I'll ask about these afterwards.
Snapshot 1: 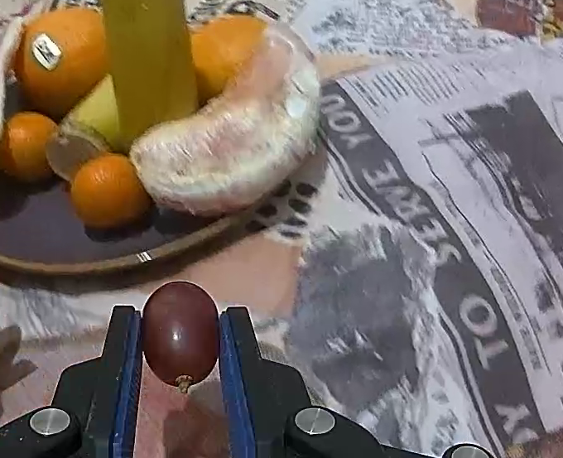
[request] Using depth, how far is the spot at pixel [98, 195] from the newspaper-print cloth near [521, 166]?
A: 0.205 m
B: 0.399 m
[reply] A: 0.205 m
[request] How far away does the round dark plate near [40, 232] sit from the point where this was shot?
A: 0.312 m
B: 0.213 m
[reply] B: 0.213 m
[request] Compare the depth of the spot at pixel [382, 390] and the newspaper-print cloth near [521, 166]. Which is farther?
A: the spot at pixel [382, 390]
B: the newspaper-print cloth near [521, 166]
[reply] B: the newspaper-print cloth near [521, 166]
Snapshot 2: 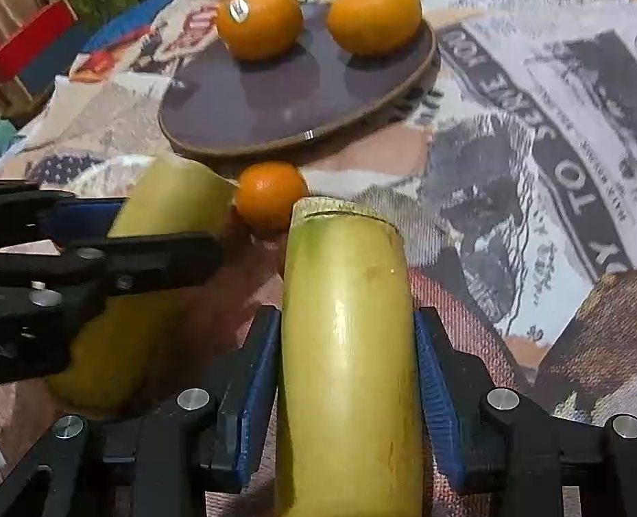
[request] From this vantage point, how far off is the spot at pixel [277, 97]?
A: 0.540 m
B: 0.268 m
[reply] B: 0.268 m
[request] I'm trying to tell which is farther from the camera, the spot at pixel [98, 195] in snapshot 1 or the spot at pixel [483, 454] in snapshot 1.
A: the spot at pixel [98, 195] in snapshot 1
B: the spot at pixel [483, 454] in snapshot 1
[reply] A: the spot at pixel [98, 195] in snapshot 1
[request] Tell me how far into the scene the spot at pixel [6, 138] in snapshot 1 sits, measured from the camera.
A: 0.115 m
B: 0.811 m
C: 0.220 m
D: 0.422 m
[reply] C: 0.220 m
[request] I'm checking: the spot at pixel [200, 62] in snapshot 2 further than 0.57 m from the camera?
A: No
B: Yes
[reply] A: No
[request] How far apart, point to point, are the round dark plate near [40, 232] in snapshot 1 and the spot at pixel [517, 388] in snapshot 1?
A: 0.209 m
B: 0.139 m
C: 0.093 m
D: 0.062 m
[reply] A: 0.209 m
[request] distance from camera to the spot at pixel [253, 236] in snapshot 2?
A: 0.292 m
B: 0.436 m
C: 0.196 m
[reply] C: 0.196 m
